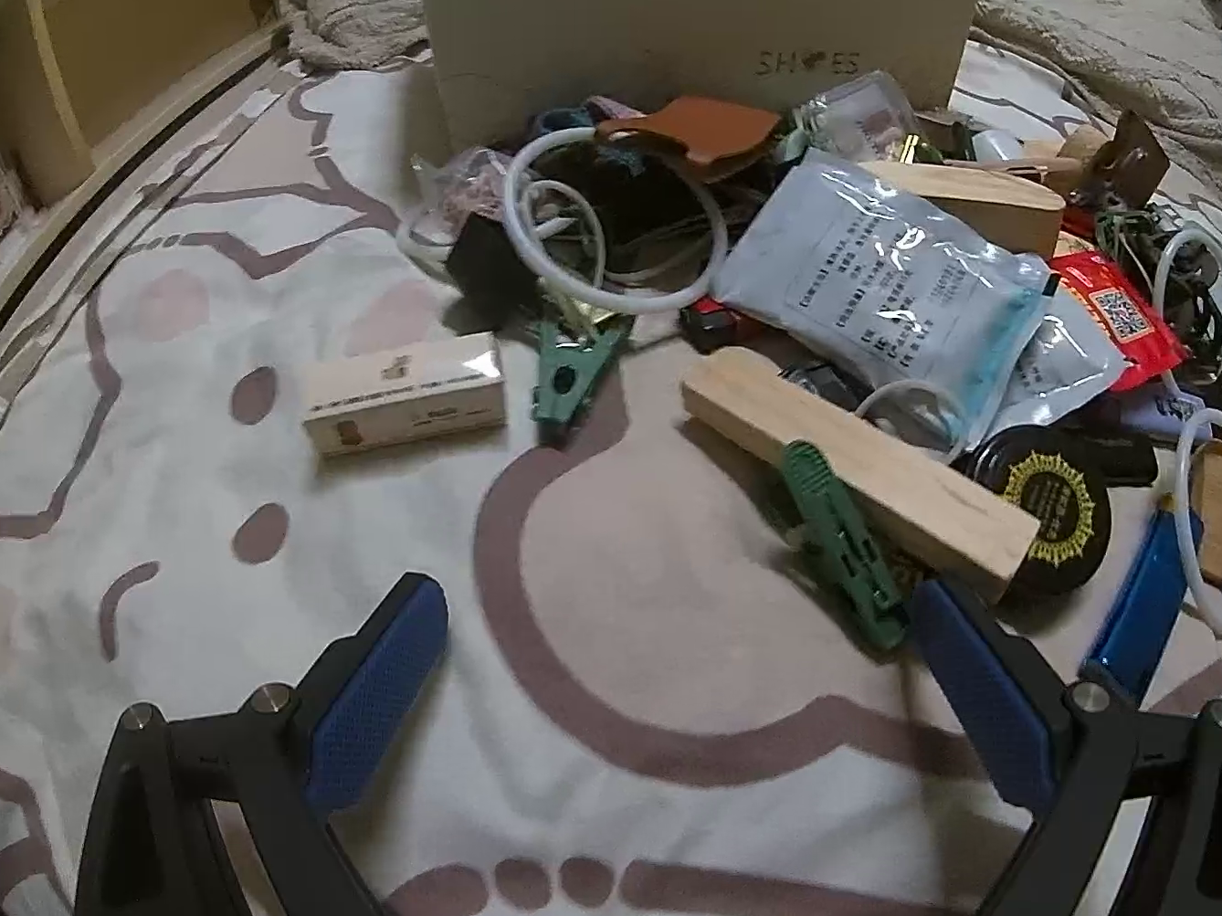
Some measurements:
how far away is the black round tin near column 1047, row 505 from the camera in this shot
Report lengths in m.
~0.121 m

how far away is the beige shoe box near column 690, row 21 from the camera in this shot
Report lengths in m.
~0.205 m

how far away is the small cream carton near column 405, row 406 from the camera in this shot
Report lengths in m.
~0.130 m

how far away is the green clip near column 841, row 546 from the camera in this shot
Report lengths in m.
~0.115 m

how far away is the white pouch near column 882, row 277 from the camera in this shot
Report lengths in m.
~0.160 m

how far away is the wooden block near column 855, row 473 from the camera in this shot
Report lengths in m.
~0.118 m

